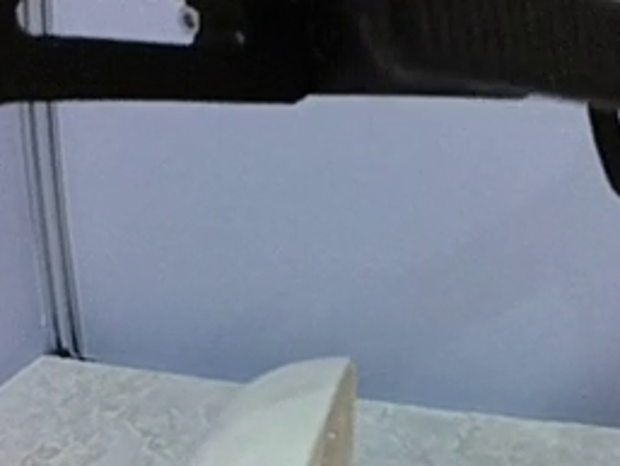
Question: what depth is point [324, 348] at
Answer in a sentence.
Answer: The camera is separated from point [324, 348] by 34.5 in.

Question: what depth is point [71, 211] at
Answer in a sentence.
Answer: The camera is separated from point [71, 211] by 37.2 in.

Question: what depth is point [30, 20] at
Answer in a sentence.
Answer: The camera is separated from point [30, 20] by 34.4 in.

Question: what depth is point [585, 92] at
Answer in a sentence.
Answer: The camera is separated from point [585, 92] by 2.9 in.

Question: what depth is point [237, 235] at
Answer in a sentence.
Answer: The camera is separated from point [237, 235] by 34.5 in.

